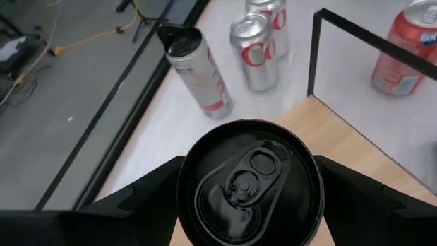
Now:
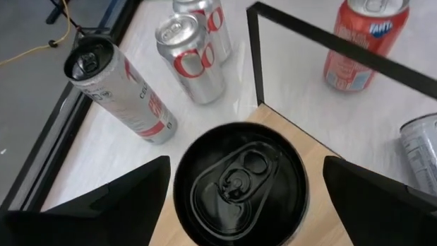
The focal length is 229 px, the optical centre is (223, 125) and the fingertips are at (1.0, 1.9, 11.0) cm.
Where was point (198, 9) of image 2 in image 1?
[266, 10]
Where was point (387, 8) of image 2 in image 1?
out of view
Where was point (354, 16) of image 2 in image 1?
[407, 26]
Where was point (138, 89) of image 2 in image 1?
[212, 70]
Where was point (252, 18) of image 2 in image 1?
[316, 21]
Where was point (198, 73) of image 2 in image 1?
[259, 63]
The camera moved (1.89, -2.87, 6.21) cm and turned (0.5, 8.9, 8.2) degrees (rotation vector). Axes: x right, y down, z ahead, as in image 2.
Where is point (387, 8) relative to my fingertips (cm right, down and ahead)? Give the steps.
Same point in image 1: out of view, so can't triangulate
Depth by eye ≈ 21.5 cm
Right of the camera ≈ 15.6 cm
Down from the camera ≈ -11.1 cm
Offset = (right, down, depth) - fingertips = (15.6, -11.1, 21.5) - (1.0, 1.9, 11.0) = (14.6, -13.0, 10.5) cm
Would the fingertips close on that exact spot? no
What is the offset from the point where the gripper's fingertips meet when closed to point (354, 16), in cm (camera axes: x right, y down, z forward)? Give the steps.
Same point in image 1: (407, 26)
Lens distortion: small
Without the rotation = (407, 26) rotated by (-0.5, -8.9, -8.2) degrees = (341, 17)
Disparity in x = 341 - 354 = -13 px
Pixels from centre = 341 - 223 = 118 px
Depth = (focal length × move right - pixels from centre × move ahead) / disparity = (229 × 1.89 - 118 × 6.21) / (-13) = (432.81 - 732.78) / (-13) = -299.97 / (-13) = 23.1 cm
Right of the camera = (x - centre x) × depth / focal length = (354 - 223) × 23.1 / 229 = 13.2 cm
Down from the camera = (y - centre y) × depth / focal length = (16 - 125) × 23.1 / 229 = -11.0 cm
Offset = (right, down, depth) - fingertips = (13.2, -11.0, 23.1) - (1.0, 1.9, 11.0) = (12.2, -12.9, 12.1) cm
Would the fingertips close on that exact spot? no
